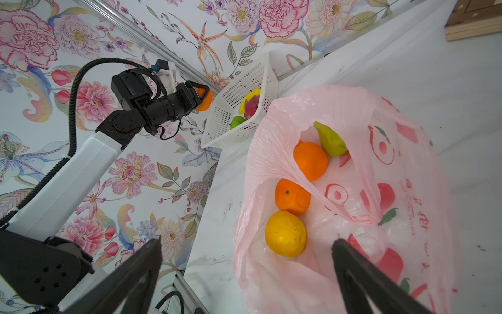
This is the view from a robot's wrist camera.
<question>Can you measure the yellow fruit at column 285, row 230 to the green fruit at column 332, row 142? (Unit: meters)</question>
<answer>They're about 0.181 m apart.</answer>
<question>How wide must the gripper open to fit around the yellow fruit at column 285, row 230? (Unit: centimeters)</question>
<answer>Around 7.7 cm, I'd say.</answer>
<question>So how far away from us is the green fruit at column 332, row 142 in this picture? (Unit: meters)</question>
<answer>Approximately 0.336 m.</answer>
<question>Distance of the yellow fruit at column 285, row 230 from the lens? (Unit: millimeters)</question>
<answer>I'd estimate 334 mm.</answer>
